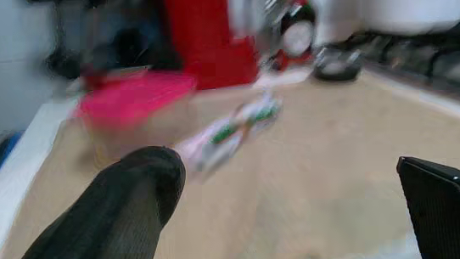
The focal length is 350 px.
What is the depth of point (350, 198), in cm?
25.8
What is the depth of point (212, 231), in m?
0.238
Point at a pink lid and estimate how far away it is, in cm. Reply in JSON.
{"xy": [123, 109], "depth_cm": 27.7}
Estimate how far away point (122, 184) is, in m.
0.071
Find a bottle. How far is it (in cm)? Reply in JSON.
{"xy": [299, 15], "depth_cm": 63.1}
